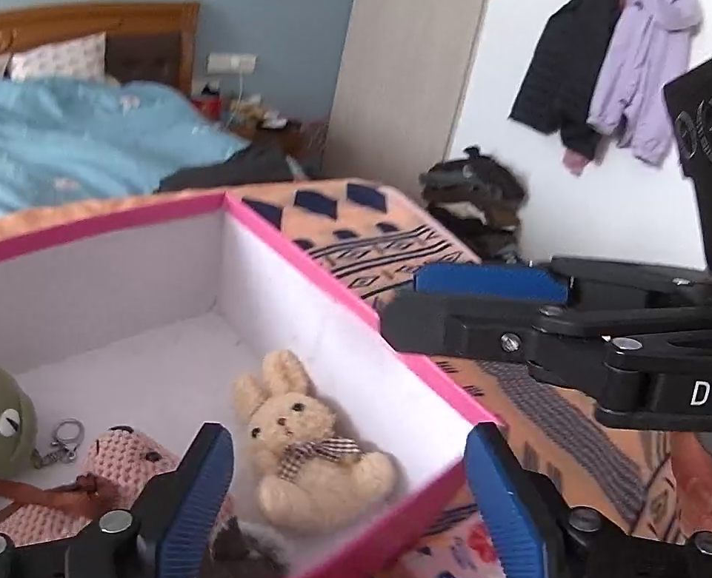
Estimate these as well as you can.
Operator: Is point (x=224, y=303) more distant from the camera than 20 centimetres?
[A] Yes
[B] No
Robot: A
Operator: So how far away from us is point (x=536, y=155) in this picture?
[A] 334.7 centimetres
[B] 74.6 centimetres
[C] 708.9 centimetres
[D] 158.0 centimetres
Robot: D
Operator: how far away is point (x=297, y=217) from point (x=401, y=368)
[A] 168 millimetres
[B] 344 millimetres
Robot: B
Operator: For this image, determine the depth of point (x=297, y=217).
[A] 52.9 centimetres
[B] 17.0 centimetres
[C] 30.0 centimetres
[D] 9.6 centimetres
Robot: A
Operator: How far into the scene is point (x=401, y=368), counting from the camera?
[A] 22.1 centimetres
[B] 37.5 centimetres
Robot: A
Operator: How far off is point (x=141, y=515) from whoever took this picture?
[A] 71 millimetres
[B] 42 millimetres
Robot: A
